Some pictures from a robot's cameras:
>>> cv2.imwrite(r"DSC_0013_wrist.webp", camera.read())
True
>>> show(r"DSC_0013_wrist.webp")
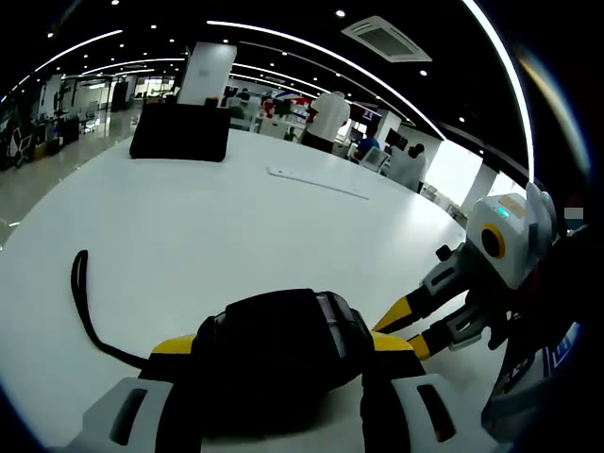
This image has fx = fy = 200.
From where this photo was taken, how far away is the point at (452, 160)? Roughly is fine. Somewhere near 4135 millimeters.
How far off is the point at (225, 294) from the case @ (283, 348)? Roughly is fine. It comes to 110 millimeters.
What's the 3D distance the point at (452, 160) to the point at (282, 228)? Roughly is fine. Estimated: 6549 millimeters.
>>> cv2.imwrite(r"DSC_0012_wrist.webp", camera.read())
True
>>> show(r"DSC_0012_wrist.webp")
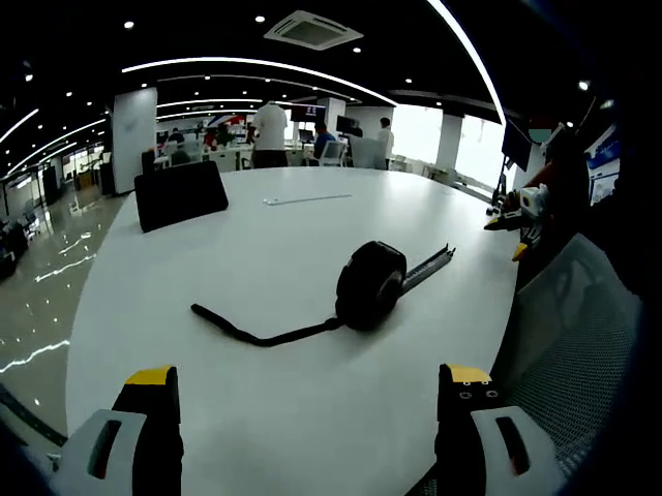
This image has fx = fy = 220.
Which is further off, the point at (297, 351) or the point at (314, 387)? It's the point at (297, 351).
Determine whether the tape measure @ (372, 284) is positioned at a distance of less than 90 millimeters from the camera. no
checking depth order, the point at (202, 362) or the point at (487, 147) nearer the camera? I'd say the point at (202, 362).
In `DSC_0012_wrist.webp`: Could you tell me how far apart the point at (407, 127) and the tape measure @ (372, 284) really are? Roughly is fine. Estimated: 6814 millimeters.
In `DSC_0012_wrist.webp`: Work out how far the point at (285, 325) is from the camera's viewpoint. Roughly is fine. About 227 millimeters from the camera.
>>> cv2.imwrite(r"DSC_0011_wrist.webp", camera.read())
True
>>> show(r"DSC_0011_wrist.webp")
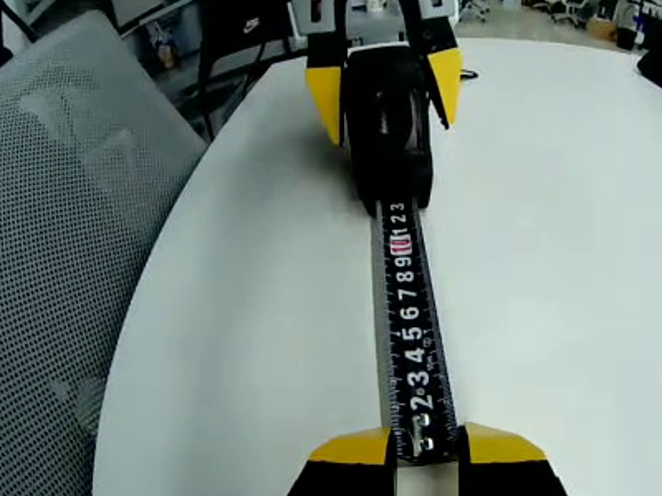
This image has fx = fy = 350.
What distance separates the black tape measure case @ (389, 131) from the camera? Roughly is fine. Somewhere near 172 millimeters.
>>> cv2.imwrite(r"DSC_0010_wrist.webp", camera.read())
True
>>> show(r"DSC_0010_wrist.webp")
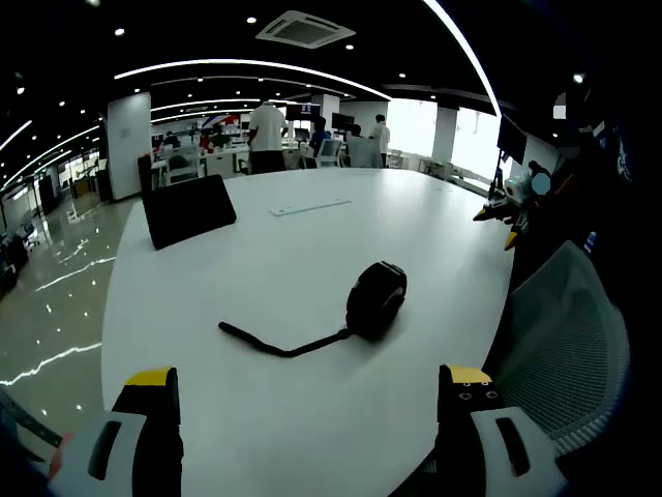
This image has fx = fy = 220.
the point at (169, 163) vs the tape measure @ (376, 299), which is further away The point at (169, 163) is the more distant one.
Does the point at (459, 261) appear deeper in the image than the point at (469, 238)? no
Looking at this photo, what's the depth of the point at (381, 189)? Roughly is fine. That's 921 millimeters.
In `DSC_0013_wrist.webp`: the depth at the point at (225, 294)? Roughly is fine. Close to 156 millimeters.
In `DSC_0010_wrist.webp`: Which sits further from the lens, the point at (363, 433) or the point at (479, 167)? It's the point at (479, 167).
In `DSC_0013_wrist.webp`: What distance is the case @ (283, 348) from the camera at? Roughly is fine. The case @ (283, 348) sits about 60 millimeters away.
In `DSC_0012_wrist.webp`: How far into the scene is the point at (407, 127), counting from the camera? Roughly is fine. Maybe 5175 millimeters.
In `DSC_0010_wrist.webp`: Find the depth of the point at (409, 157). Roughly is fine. The depth is 5156 millimeters.
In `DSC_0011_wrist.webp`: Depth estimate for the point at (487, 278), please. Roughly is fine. Approximately 158 millimeters.
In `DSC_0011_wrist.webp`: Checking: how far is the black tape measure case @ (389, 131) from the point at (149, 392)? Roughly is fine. ~186 millimeters
